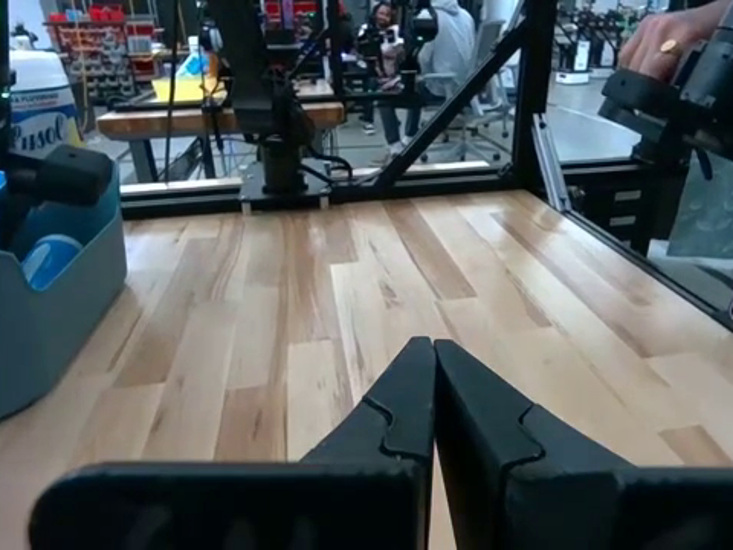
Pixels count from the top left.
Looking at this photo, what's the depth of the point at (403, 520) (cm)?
About 3.5 centimeters.

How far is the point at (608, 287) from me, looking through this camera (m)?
About 0.457 meters.

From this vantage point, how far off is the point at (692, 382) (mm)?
About 330 millimeters.

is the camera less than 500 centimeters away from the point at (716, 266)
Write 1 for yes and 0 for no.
1

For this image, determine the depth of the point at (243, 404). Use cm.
About 34.3 centimeters.

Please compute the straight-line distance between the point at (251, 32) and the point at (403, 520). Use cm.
About 63.5 centimeters.

